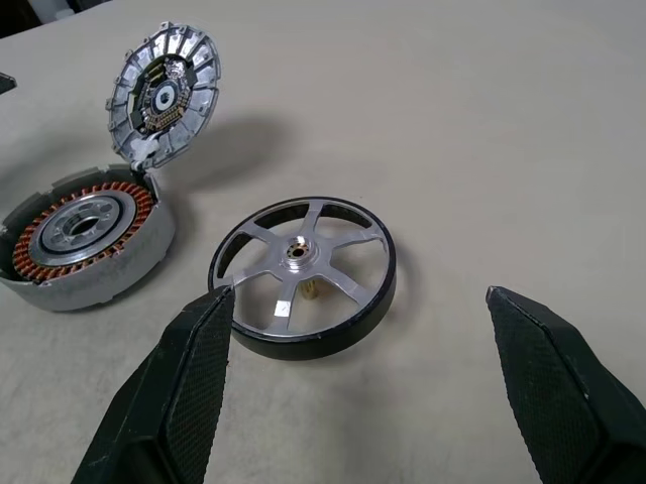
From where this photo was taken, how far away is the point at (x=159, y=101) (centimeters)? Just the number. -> 23.0
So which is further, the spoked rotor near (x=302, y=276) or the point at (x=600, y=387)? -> spoked rotor near (x=302, y=276)
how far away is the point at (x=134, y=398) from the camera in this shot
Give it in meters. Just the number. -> 0.066
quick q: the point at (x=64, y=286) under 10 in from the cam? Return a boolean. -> True
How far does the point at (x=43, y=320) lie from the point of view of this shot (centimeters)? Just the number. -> 19.5
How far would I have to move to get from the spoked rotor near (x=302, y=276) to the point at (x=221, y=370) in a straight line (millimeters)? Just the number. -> 73
